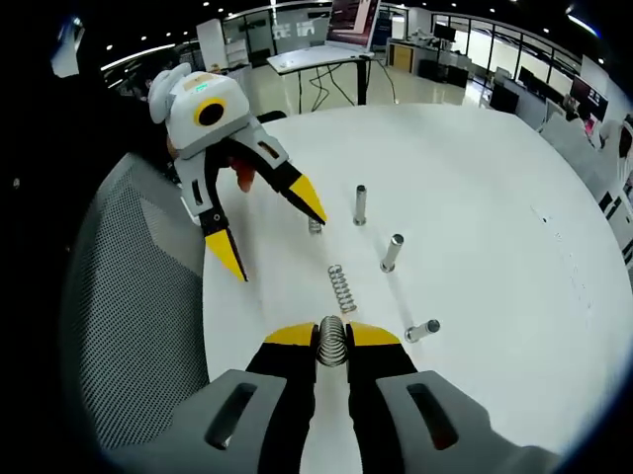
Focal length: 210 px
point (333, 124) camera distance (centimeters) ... 43.9
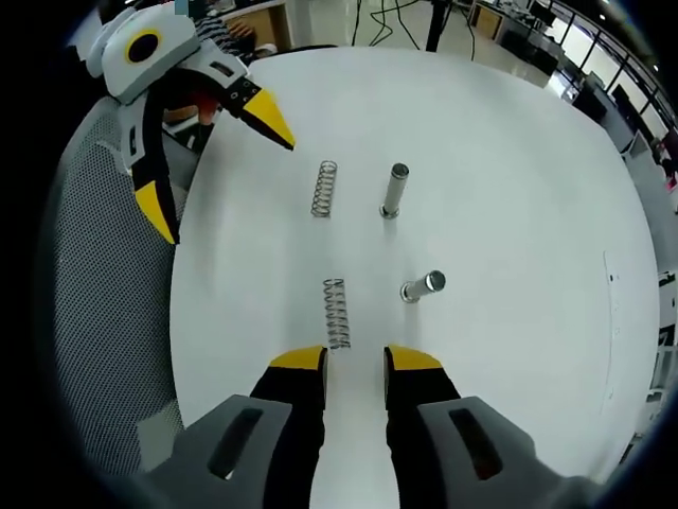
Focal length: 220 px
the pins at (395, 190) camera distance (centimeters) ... 15.1
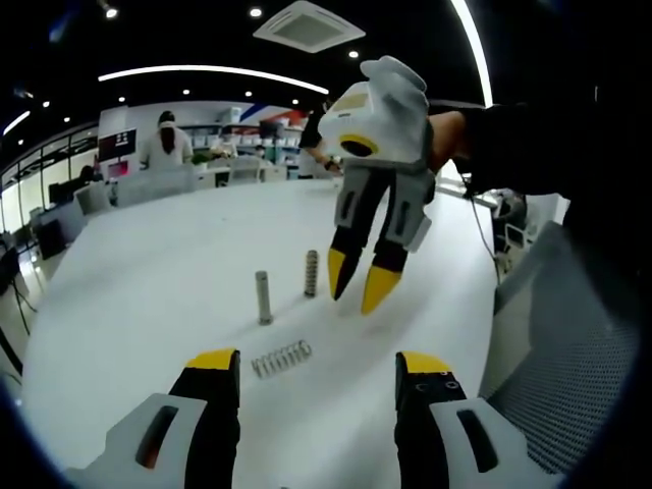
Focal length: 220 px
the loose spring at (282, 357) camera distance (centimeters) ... 17.5
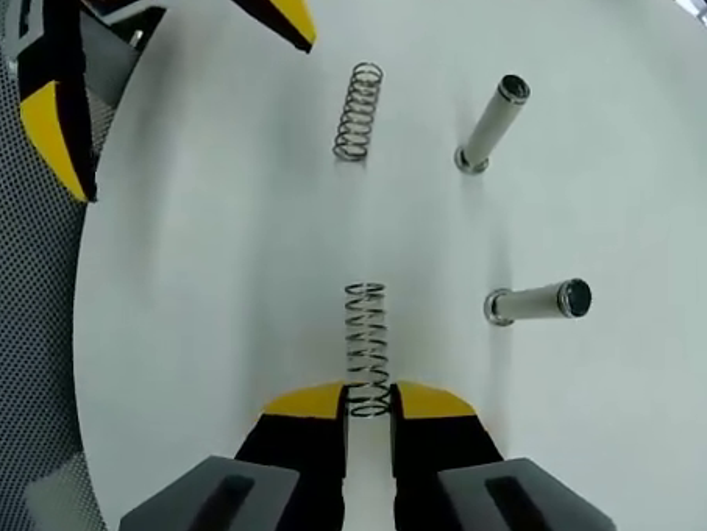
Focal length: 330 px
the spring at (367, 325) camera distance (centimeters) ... 13.8
